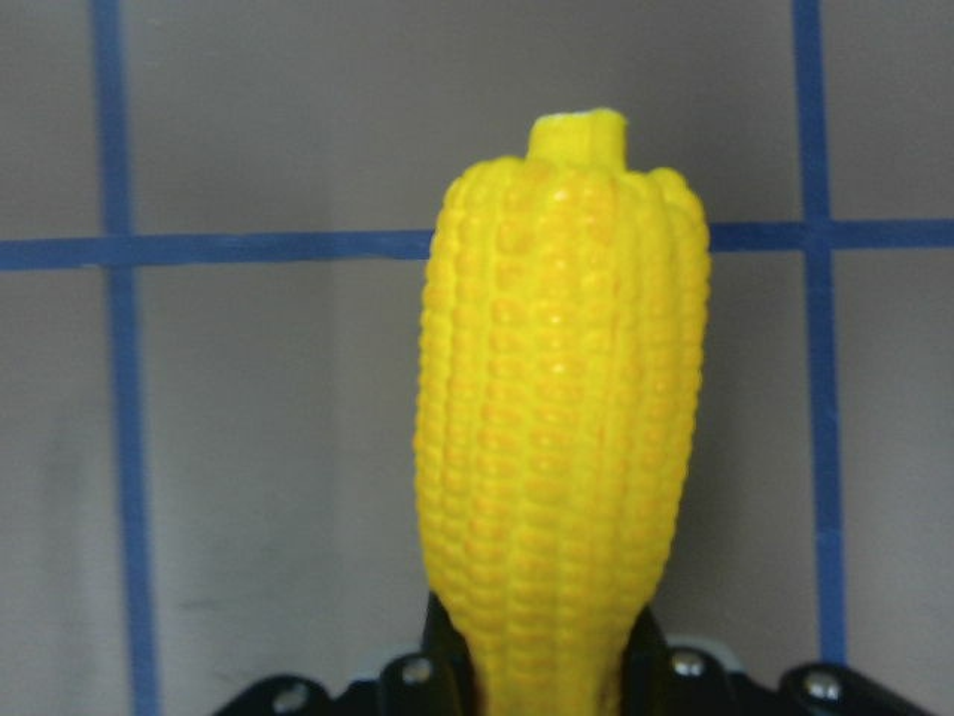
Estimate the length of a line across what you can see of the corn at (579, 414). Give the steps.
Actual size ≈ 5.2 cm
Endpoints: (417, 403), (694, 422)
Apparent size = √((694 − 417)² + (422 − 403)²) = 278 px
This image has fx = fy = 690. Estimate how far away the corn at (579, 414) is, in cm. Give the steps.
Distance from the camera = focal length × actual size / apparent size = 690 × 5.2 / 278 = 12.9 cm
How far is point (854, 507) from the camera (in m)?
0.237
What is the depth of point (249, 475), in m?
0.230
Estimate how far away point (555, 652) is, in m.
0.127
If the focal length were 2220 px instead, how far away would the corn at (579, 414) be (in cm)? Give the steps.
Distance from the camera = focal length × actual size / apparent size = 2220 × 5.2 / 278 = 41.5 cm
